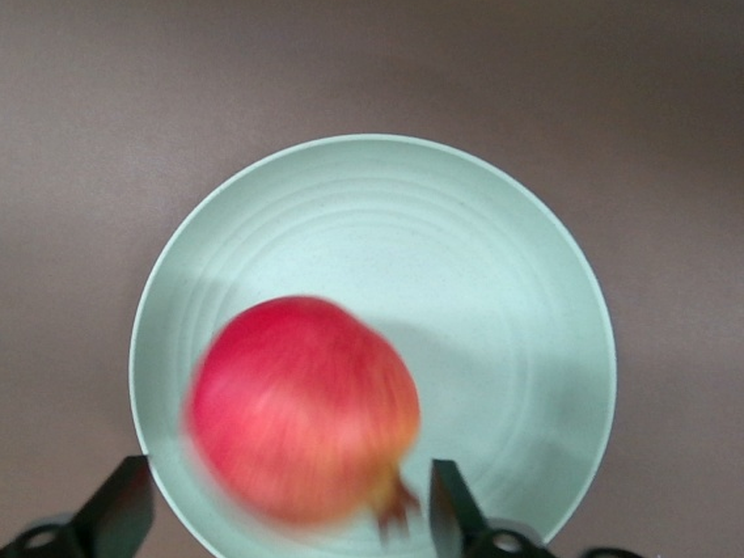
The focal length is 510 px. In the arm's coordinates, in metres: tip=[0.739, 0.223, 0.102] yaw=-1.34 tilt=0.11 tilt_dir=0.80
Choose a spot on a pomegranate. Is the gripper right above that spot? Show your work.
Pomegranate: pixel (305, 413)
Going straight down, the gripper lands at: (304, 442)
Error right in the picture ≈ 0.001 m
Error up in the picture ≈ 0.011 m
Picture right, in the arm's axes = (cos(yaw), sin(yaw)) = (cos(-1.34), sin(-1.34)) = (0.229, -0.973)
Picture up, in the arm's axes = (-sin(yaw), cos(yaw)) = (0.973, 0.229)
Move = error right × picture right + error up × picture up = 0.001 × (0.229, -0.973) + 0.011 × (0.973, 0.229) = (0.011, 0.002) m
Target = tip + move = (0.739, 0.223) + (0.011, 0.002) = (0.750, 0.225) m
Length of the move = √(0.011² + 0.002²) = 0.011 m
Lined up (within 0.02 m)? 0.011 < 0.02, so yes
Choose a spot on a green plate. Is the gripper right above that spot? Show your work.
Green plate: pixel (508, 288)
Going straight down, the gripper lands at: (304, 442)
Error right in the picture ≈ 0.098 m
Error up in the picture ≈ 0.056 m
Picture right, in the arm's axes = (cos(yaw), sin(yaw)) = (cos(-1.34), sin(-1.34)) = (0.229, -0.973)
Picture up, in the arm's axes = (-sin(yaw), cos(yaw)) = (0.973, 0.229)
Move = error right × picture right + error up × picture up = 0.098 × (0.229, -0.973) + 0.056 × (0.973, 0.229) = (0.077, -0.083) m
Target = tip + move = (0.739, 0.223) + (0.077, -0.083) = (0.816, 0.140) m
Length of the move = √(0.077² + (-0.083)²) = 0.113 m
Lined up (within 0.02 m)? 0.113 ≥ 0.02, so no
